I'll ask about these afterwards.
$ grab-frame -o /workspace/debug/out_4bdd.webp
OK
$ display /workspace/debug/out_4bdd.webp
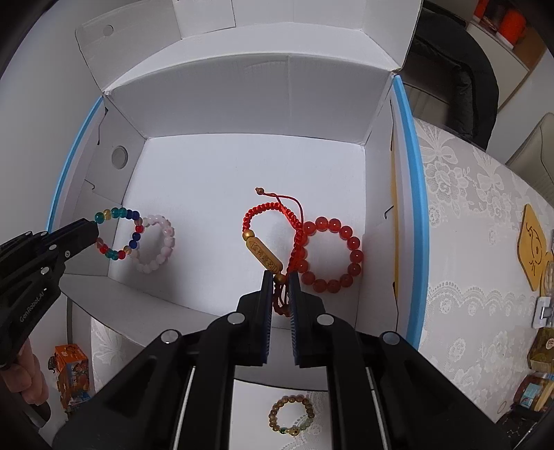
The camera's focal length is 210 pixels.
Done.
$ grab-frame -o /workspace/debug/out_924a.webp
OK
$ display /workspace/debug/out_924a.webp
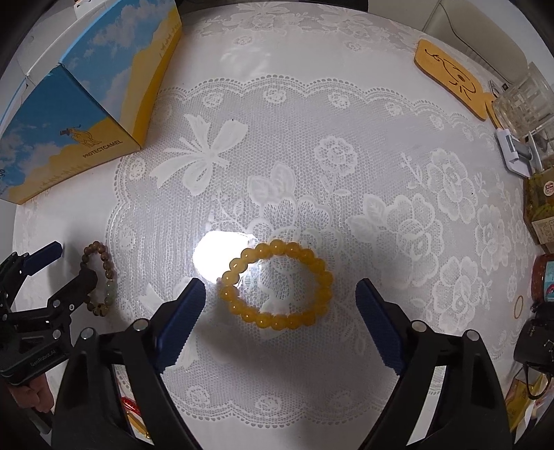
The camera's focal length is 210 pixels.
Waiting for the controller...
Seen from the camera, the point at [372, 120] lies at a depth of 158 millimeters.
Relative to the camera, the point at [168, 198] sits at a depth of 144 millimeters.
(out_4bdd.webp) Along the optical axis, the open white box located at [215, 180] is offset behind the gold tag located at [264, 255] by 109 millimeters.
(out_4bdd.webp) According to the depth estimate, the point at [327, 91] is 169 millimeters from the camera.
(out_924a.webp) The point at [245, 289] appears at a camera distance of 135 millimeters.
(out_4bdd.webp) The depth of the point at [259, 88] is 176 millimeters.
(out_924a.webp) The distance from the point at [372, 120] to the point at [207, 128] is 140 millimeters.
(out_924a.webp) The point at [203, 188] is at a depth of 146 millimeters.
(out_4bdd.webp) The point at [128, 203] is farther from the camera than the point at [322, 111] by 47 millimeters.
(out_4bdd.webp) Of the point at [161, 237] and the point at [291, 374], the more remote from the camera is the point at [161, 237].
